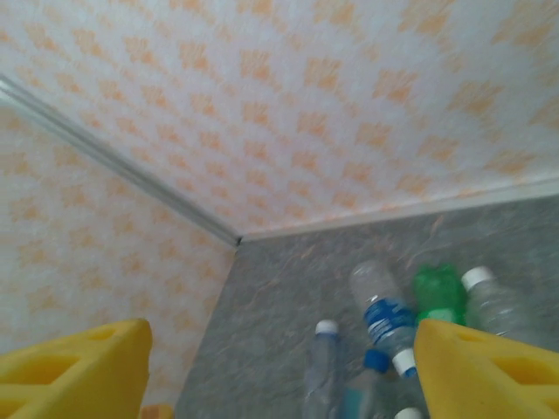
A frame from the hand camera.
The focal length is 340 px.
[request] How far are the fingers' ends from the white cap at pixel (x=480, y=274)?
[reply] 39.3 centimeters.
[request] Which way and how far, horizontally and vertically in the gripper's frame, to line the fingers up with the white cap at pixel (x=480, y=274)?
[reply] Right: 23.6 centimeters; down: 17.8 centimeters.
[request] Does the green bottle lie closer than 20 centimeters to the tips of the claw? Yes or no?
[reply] No.
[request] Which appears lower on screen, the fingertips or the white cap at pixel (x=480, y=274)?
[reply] The fingertips.
